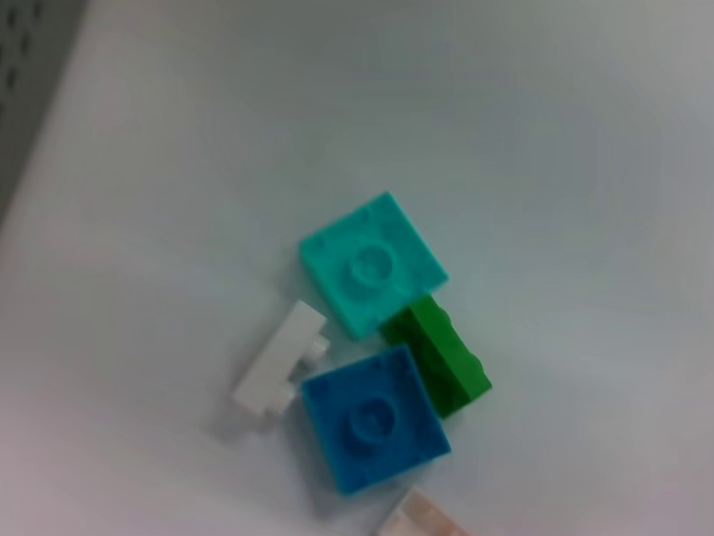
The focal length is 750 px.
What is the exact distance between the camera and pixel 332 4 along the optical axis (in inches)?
9.66

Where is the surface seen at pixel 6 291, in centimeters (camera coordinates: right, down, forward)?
(-9.6, 0.7, 20.6)

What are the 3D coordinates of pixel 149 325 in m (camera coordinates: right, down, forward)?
(-0.058, 0.016, 0.209)

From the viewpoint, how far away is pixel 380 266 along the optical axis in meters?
0.215

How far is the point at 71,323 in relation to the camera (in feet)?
0.676

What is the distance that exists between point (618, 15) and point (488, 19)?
0.150 feet

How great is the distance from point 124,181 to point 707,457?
0.613 feet

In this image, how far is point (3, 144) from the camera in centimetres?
18.8

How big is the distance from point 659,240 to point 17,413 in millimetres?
194

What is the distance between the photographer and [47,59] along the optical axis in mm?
204

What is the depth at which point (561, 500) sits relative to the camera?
21.0 cm

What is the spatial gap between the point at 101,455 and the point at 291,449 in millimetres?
50

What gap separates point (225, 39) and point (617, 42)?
0.426 feet

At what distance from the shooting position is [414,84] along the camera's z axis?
0.241 meters

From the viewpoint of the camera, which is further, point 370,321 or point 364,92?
point 364,92

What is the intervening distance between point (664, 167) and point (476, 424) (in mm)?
105

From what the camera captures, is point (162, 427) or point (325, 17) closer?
point (162, 427)

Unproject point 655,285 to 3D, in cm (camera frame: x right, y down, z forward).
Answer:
(9.1, 0.5, 23.2)

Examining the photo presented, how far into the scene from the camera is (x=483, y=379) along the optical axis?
0.204 m

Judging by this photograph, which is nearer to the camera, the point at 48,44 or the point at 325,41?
the point at 48,44

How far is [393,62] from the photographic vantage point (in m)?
0.243
